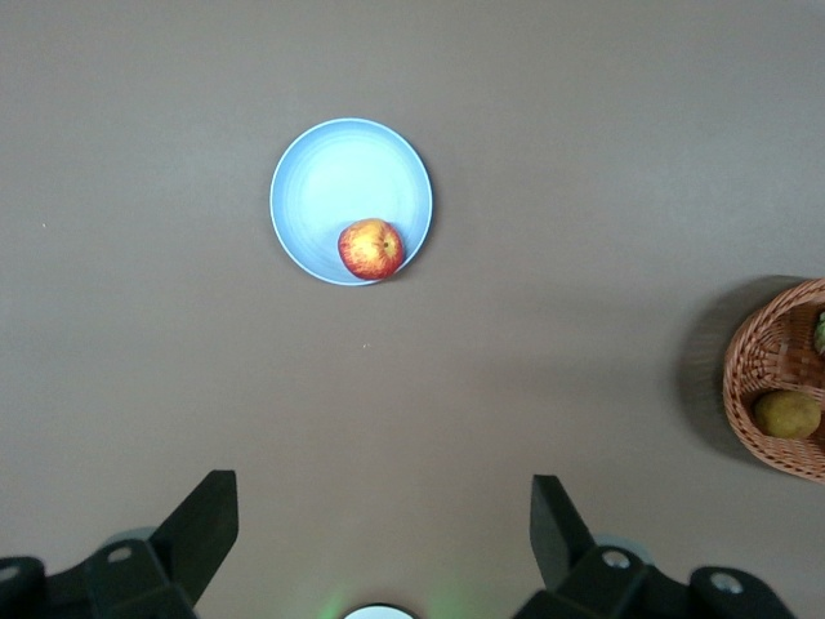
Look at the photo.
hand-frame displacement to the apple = left by 4.4 centimetres; up by 10.3 centimetres; forward by 42.6 centimetres
